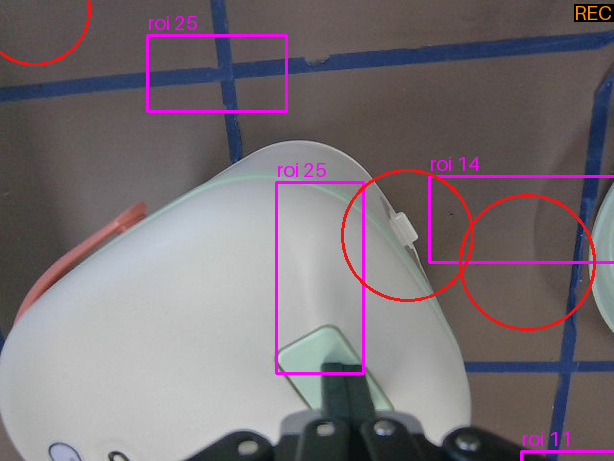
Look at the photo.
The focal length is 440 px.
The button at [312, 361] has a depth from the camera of 0.15 m.
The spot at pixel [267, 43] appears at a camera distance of 0.29 m.
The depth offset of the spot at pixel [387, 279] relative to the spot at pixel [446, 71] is -0.13 m.
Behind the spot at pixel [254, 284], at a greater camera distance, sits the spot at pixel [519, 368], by 0.20 m.
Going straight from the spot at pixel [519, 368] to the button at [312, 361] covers 0.27 m.
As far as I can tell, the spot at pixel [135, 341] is 0.16 m from the camera.
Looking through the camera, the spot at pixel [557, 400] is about 0.35 m away.
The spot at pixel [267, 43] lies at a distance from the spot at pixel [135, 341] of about 0.21 m.
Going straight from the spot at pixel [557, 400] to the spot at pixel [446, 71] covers 0.27 m.
